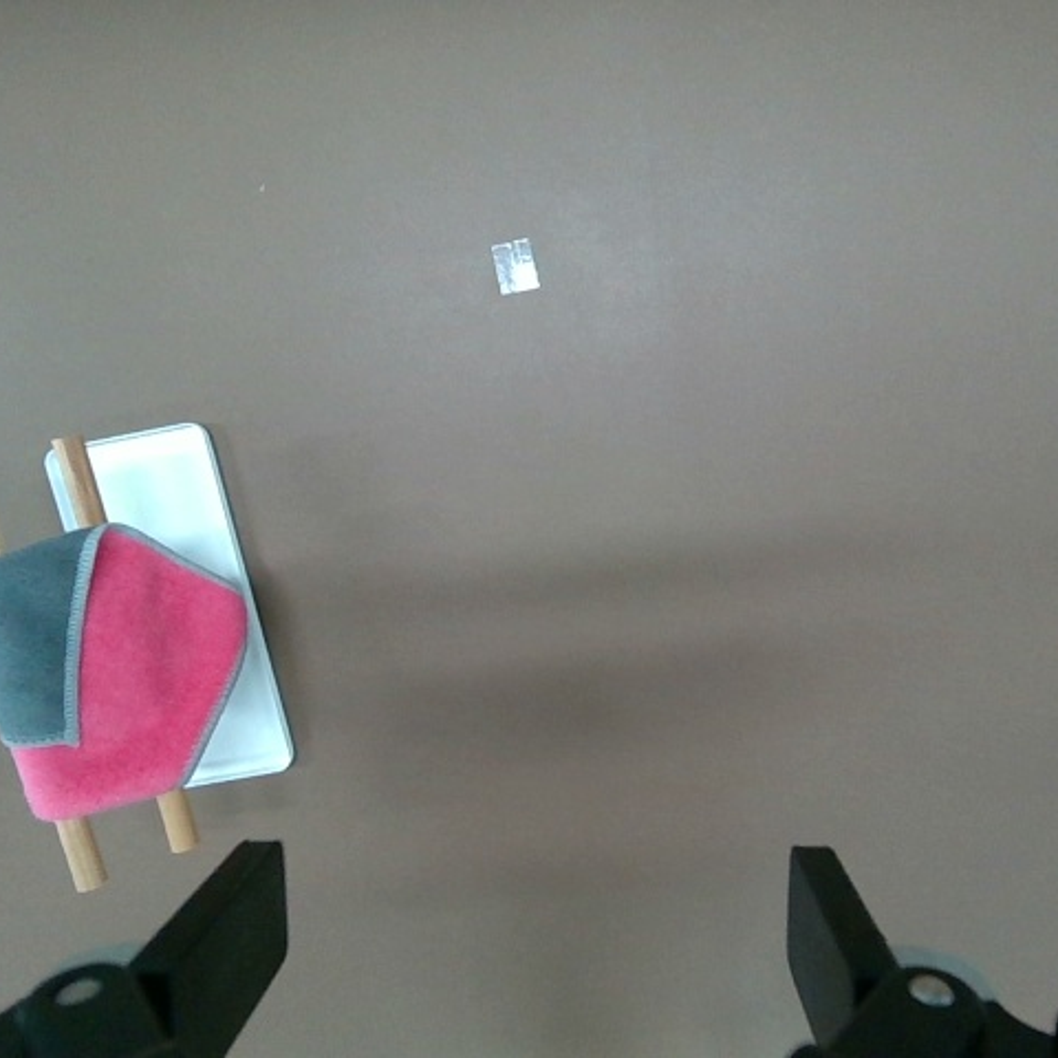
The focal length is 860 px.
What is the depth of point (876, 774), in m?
0.587
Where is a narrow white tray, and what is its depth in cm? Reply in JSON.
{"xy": [159, 474], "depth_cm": 55.2}
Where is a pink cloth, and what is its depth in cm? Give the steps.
Position in the image: (164, 627)
Edge pixels: (83, 814), (186, 565)
Apparent span = √((186 − 83)² + (814 − 565)²) = 269 px
True span ≈ 14.2 cm
Depth = focal length × true span / apparent span = 860 × 14.2 / 269 = 45.4 cm
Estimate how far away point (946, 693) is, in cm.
57.6
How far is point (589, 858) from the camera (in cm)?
59.9
